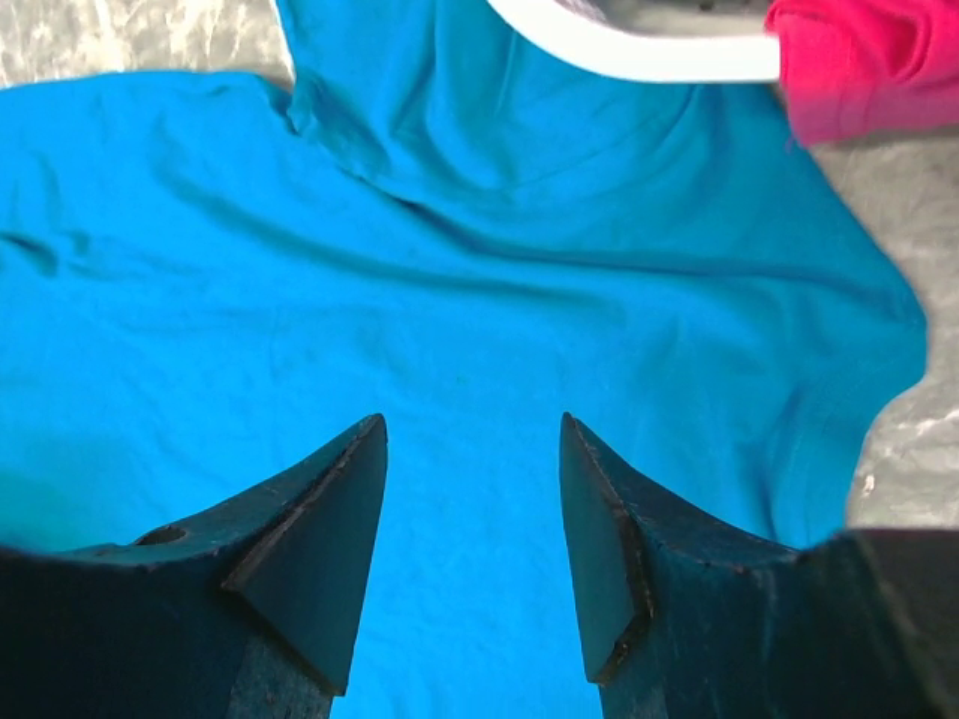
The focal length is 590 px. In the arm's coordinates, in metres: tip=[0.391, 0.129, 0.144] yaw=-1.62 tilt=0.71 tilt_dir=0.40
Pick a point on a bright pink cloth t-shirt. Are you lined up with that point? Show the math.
Bright pink cloth t-shirt: pixel (871, 66)
Where the gripper would land if lowered straight down: (583, 330)
Error right in the image ~ 0.085 m
Error up in the image ~ 0.086 m
Image right, in the arm's axes = (cos(yaw), sin(yaw)) = (cos(-1.62), sin(-1.62)) = (-0.049, -0.999)
Image up, in the arm's axes = (-sin(yaw), cos(yaw)) = (0.999, -0.049)
Move = error right * image right + error up * image up = 0.085 * (-0.049, -0.999) + 0.086 * (0.999, -0.049) = (0.082, -0.089) m
Target = tip + move = (0.391, 0.129) + (0.082, -0.089) = (0.473, 0.040) m
Length of the move = sqrt(0.082**2 + (-0.089)**2) = 0.121 m
Lined up (within 0.02 m)? 0.121 >= 0.02, so no
